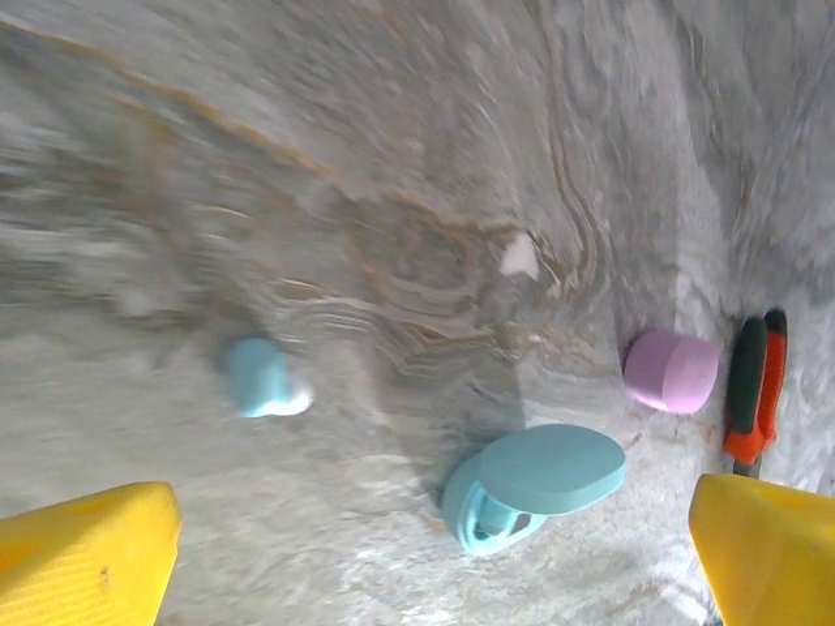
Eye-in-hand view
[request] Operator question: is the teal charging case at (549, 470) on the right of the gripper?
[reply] Yes
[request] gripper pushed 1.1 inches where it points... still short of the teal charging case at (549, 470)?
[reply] Yes
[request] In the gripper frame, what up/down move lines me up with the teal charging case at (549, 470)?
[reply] Down by 2.0 inches
